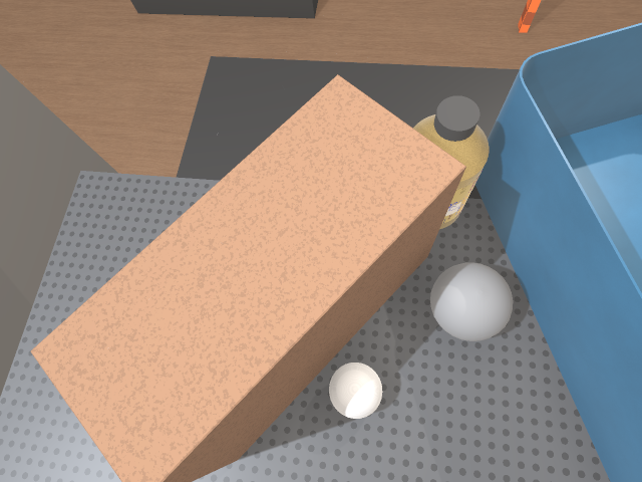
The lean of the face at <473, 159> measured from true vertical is 34°.
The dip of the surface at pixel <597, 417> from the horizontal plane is 90°.
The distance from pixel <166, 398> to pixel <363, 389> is 168 mm.
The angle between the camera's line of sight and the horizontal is 69°.
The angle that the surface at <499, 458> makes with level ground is 0°.
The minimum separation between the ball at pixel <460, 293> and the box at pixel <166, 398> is 23 mm.
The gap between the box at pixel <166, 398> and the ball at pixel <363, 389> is 12 mm.
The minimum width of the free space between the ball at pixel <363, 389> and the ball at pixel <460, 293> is 68 mm.
